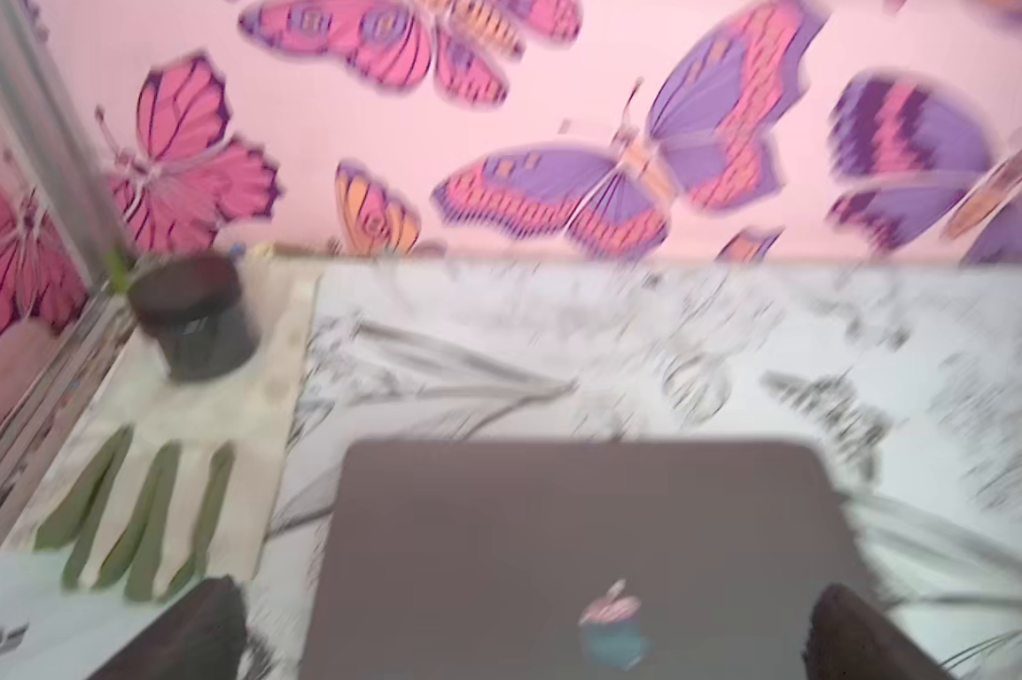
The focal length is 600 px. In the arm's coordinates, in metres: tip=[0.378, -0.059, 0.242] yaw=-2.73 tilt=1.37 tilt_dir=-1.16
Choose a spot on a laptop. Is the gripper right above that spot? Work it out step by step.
Laptop: pixel (551, 663)
Going straight down, the gripper lands: below the image
Gap right in the image ≈ 0.020 m
Gap up in the image ≈ 0.074 m
Image right, in the arm's axes = (cos(yaw), sin(yaw)) = (cos(-2.73), sin(-2.73)) = (-0.916, -0.400)
Image up, in the arm's axes = (-sin(yaw), cos(yaw)) = (0.400, -0.916)
Move = gap right * image right + gap up * image up = 0.020 * (-0.916, -0.400) + 0.074 * (0.400, -0.916) = (0.011, -0.076) m
Goal = tip + move = (0.378, -0.059) + (0.011, -0.076) = (0.389, -0.135) m
Length of the move = sqrt(0.011^2 + (-0.076)^2) = 0.077 m
Lined up (within 0.02 m)? 0.077 >= 0.02, so no
